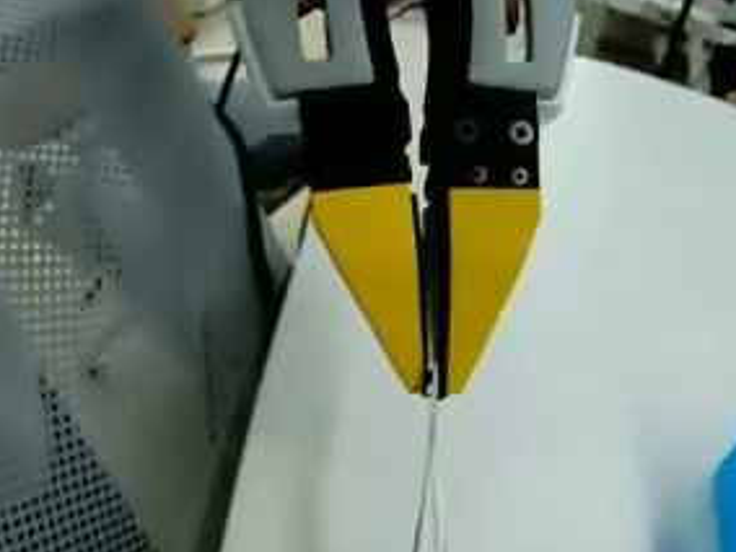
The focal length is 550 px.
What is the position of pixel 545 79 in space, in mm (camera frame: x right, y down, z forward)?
(38, -45, 112)

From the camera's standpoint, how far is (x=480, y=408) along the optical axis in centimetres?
19.2

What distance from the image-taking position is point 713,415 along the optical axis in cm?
19.5

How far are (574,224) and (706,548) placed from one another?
0.195 meters

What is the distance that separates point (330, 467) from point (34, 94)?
6.02 inches

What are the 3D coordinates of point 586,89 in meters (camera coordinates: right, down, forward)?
(0.218, -0.198, 0.509)

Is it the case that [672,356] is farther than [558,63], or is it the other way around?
[672,356]

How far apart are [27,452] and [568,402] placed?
0.612 ft

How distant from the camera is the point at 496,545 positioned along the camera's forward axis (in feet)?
0.494

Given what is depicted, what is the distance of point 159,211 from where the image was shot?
18.3 centimetres

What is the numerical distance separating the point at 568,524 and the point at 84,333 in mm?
164

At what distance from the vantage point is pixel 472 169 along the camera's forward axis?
11.1 cm

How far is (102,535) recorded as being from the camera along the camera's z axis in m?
0.132

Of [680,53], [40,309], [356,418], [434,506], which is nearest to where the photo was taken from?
[40,309]

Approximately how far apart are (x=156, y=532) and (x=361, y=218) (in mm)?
120

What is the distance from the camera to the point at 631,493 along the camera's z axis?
0.543 ft

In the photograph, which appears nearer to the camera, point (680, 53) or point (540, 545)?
point (540, 545)

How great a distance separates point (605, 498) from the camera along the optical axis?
0.164 m

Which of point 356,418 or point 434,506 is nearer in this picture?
point 434,506

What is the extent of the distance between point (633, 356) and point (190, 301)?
18.5 centimetres

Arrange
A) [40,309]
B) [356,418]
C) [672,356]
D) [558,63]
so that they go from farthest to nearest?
[672,356] > [356,418] > [40,309] > [558,63]

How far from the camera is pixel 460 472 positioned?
0.171 m

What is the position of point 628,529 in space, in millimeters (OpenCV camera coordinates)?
(87, 84, 154)
